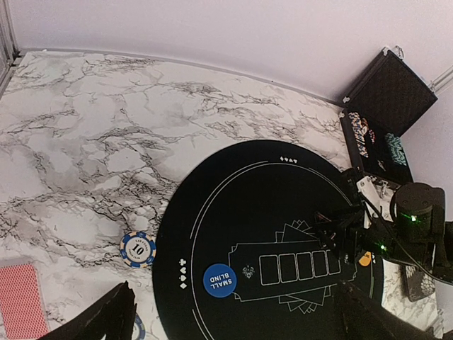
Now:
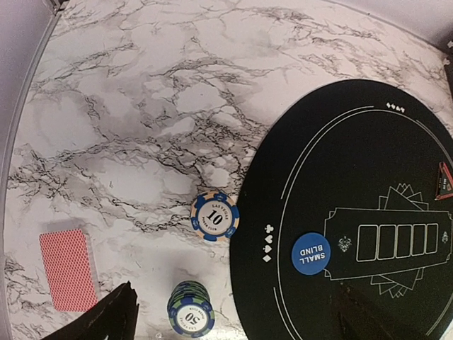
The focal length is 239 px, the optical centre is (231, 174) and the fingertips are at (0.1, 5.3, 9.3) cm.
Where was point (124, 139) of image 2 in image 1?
[66, 191]
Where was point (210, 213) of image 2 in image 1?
[134, 246]
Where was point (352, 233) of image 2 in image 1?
[254, 262]
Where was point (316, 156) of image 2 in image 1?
[217, 203]
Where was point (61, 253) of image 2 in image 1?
[13, 284]
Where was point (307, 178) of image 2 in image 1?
[211, 220]
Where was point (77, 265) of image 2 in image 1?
[28, 295]
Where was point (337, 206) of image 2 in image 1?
[238, 242]
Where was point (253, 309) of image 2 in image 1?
[178, 328]
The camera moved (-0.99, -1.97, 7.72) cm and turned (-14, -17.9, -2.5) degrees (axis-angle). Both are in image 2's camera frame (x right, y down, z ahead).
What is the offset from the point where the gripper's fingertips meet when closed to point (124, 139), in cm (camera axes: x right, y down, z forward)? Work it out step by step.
Same point in image 1: (66, 191)
Lens distortion: too large to triangulate
Depth by eye ≈ 25.6 cm
Right of the camera ≈ -12.3 cm
Down from the camera ≈ -4.1 cm
Offset = (right, down, depth) - fingertips = (-12.3, -4.1, 25.6) - (0.1, 5.3, 9.3) = (-12.4, -9.4, 16.3) cm
Between the fingers? no
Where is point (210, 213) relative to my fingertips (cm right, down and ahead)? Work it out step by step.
Same point in image 1: (134, 246)
Lens distortion: too large to triangulate
Depth by eye ≈ 19.5 cm
Right of the camera = (x - centre x) * depth / focal length = (210 - 231) * 19.5 / 239 = -1.7 cm
Down from the camera = (y - centre y) * depth / focal length = (213 - 174) * 19.5 / 239 = 3.2 cm
Offset = (right, down, depth) - fingertips = (-1.7, 3.2, 19.5) - (0.1, 5.3, 9.3) = (-1.8, -2.1, 10.2) cm
Between the fingers? no
